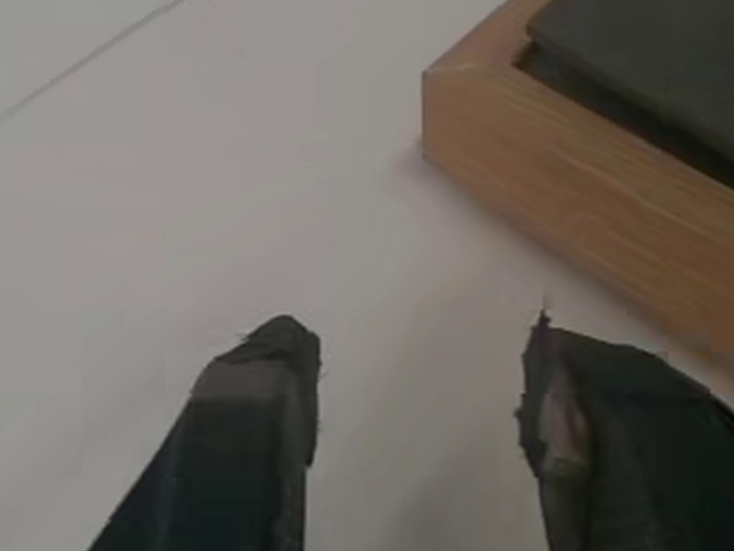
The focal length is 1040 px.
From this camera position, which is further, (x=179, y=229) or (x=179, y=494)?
(x=179, y=229)

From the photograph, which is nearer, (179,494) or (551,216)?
(179,494)

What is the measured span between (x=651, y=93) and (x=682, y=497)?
88 mm

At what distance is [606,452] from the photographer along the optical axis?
78 mm

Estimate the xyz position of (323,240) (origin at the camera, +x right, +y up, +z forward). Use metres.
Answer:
(-0.007, 0.006, 0.165)

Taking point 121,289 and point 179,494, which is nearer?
point 179,494

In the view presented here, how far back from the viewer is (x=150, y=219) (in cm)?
17.0

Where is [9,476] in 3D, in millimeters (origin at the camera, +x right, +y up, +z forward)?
(-50, -28, 143)

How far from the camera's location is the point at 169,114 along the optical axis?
0.184 metres

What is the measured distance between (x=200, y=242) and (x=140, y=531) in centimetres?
10.1

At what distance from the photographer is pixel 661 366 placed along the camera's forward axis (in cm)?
8.6

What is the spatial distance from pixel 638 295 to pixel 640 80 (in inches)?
1.19

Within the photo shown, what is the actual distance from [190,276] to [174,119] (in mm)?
36

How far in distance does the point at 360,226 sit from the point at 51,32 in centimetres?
7.9

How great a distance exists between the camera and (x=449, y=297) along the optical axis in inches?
6.16

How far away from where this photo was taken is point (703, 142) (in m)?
0.142

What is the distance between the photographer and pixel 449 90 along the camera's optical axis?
0.155 meters

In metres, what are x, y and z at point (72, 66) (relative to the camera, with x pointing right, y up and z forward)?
(-0.056, 0.039, 0.193)

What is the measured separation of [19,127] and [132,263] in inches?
1.59

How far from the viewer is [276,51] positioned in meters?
0.192

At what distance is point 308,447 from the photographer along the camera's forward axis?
0.097 metres
